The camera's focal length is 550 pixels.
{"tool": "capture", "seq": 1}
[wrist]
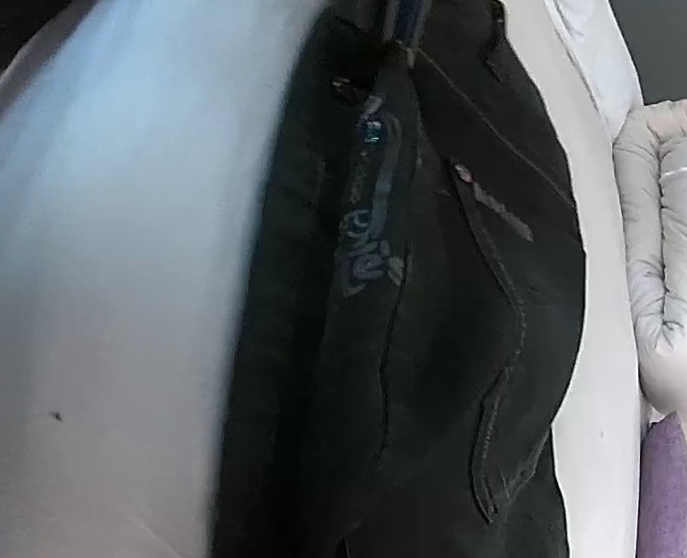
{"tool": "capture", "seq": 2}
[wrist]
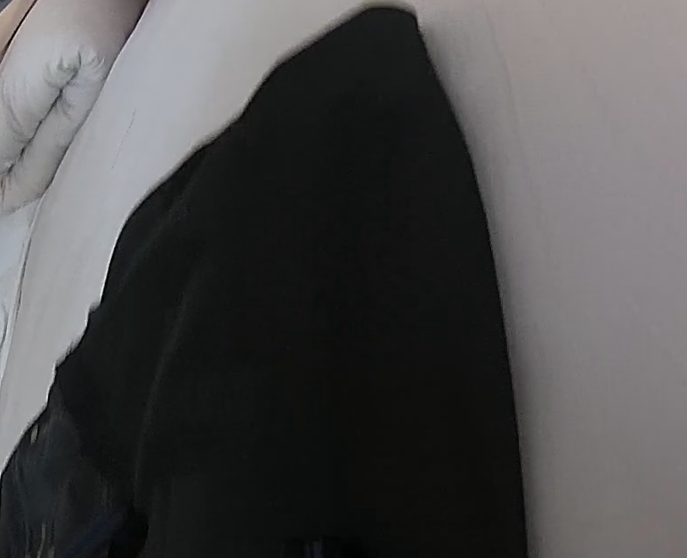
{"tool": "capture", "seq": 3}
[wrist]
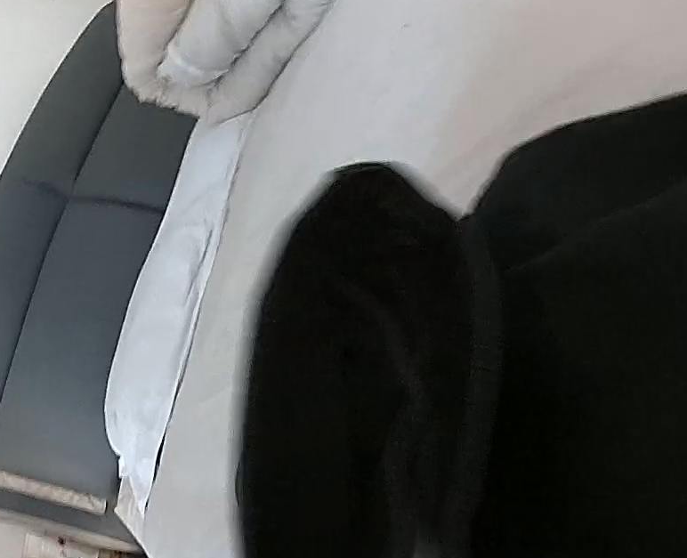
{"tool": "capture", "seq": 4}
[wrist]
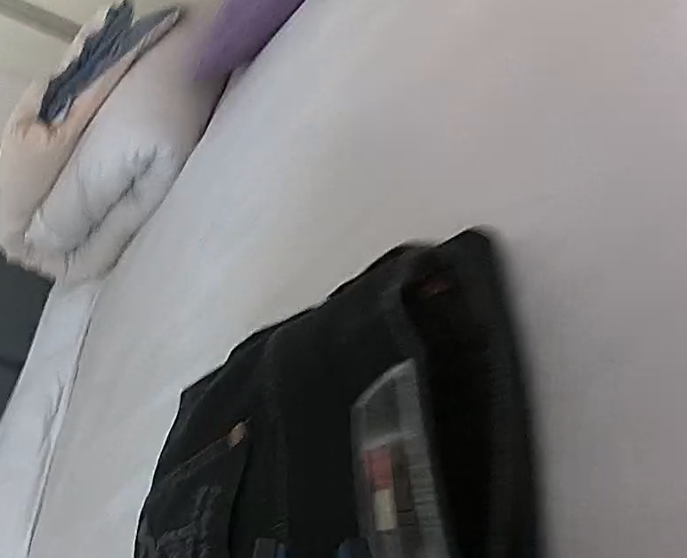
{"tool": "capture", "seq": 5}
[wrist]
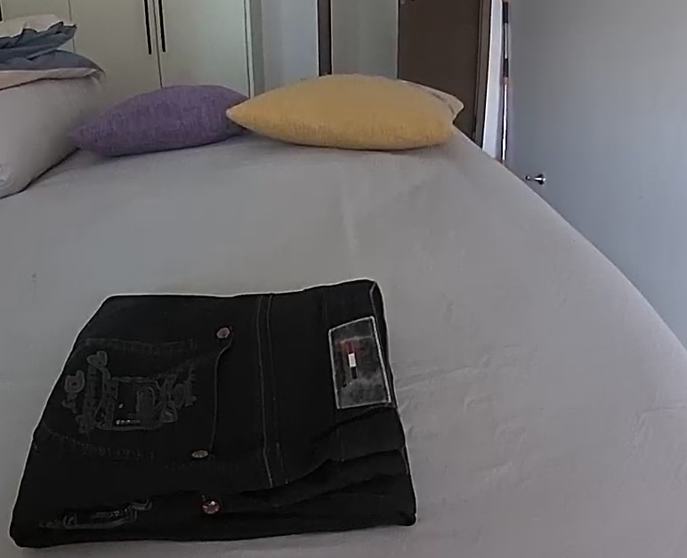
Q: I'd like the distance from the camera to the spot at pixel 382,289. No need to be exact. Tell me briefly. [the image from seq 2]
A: The camera is 14 cm from the spot at pixel 382,289.
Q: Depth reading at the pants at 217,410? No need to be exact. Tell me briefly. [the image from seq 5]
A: 34 cm or so.
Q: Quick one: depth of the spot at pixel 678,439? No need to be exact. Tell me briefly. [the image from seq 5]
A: About 36 cm.
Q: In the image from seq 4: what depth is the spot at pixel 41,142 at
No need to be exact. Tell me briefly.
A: It's 110 cm away.
